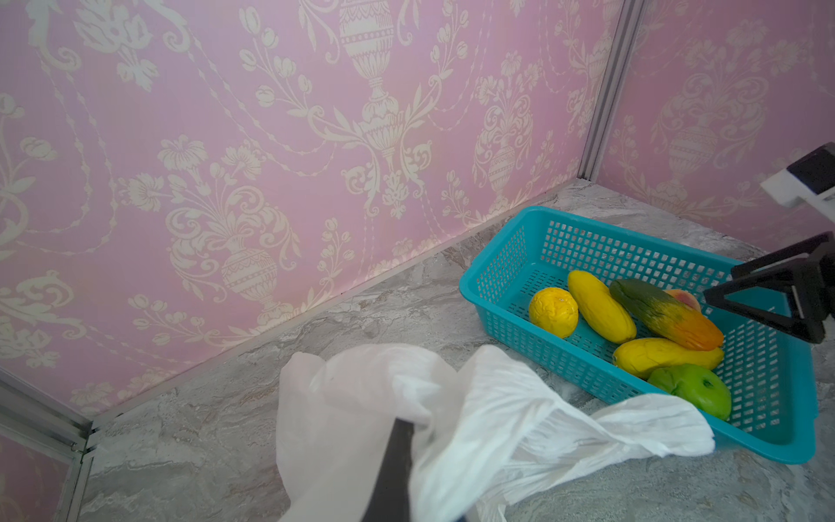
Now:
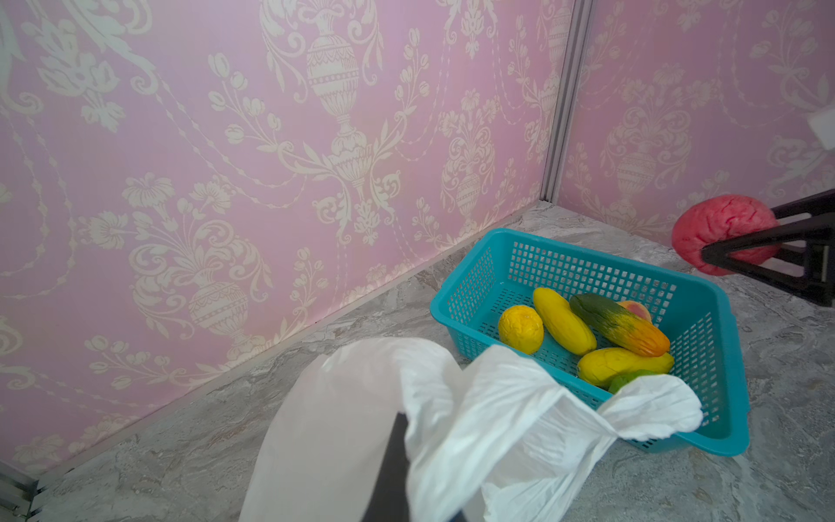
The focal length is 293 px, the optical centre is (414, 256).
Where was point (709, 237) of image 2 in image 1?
moved
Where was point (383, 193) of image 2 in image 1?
[413, 165]
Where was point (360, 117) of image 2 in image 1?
[393, 80]
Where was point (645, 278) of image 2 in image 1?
[697, 266]
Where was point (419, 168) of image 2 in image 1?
[451, 139]
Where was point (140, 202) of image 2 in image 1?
[175, 165]
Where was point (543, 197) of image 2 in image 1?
[581, 175]
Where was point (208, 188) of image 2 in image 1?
[240, 152]
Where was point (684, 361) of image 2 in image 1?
[737, 358]
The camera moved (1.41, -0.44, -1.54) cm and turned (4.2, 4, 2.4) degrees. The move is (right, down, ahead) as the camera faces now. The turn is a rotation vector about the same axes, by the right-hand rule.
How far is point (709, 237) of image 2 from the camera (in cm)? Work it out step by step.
Same point in image 1: it moved, so can't triangulate
Depth by eye ≈ 29.2 cm
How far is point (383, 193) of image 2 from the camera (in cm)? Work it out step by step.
Same point in image 1: (413, 165)
Lens distortion: small
With the camera's turn undone = (413, 165) rotated by (-4.2, -4, -2.4) degrees = (389, 188)
Parallax in x = 389 − 383 = 6 px, too small to triangulate
Depth by eye ≈ 59.7 cm
